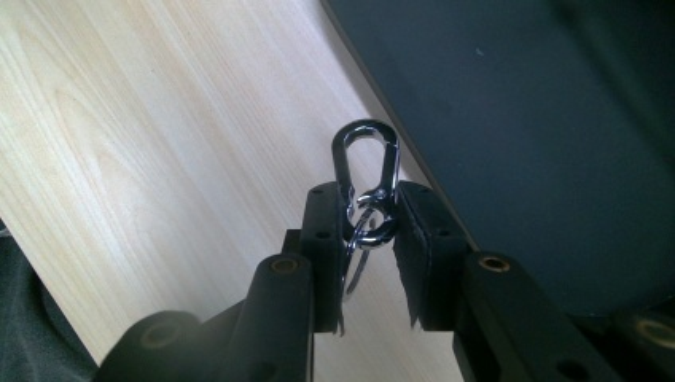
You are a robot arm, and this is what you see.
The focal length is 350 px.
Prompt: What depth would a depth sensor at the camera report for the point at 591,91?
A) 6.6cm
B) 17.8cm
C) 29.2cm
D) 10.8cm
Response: B)

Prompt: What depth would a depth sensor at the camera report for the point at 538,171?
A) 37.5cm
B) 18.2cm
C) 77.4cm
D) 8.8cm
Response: B)

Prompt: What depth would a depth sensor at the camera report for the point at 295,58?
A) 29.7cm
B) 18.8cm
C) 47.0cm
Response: B)

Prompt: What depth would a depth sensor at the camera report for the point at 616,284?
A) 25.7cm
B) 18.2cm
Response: B)

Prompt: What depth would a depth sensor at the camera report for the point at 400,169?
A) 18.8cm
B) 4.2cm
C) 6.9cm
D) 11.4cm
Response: A)

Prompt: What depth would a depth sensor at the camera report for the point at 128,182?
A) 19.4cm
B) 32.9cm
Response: A)

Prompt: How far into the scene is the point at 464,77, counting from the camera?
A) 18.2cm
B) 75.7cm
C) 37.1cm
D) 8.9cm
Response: A)

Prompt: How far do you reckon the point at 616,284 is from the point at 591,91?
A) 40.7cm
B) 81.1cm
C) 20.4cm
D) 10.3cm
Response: D)

